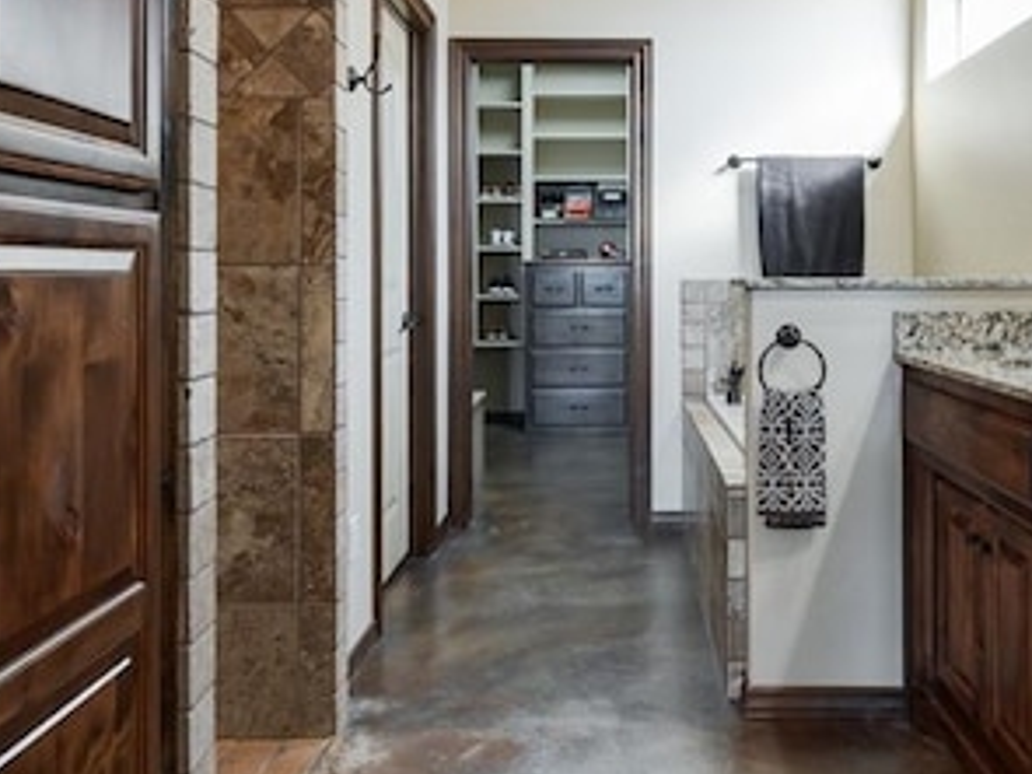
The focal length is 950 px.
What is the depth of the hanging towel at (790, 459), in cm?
241.4
